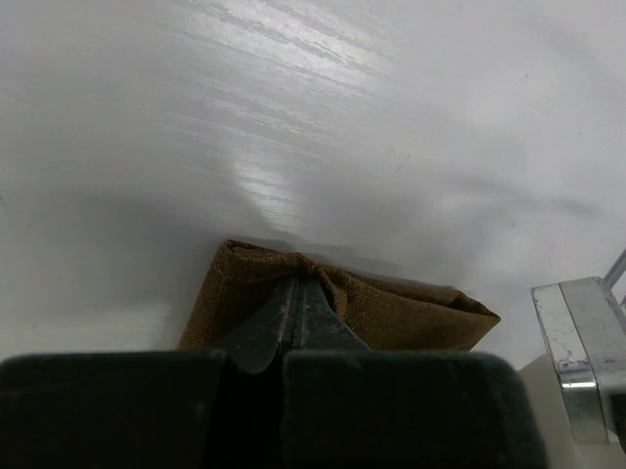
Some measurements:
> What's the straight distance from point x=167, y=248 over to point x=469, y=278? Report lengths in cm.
17 centimetres
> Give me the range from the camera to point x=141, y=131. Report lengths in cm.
10 centimetres
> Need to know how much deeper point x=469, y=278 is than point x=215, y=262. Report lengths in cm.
9 centimetres
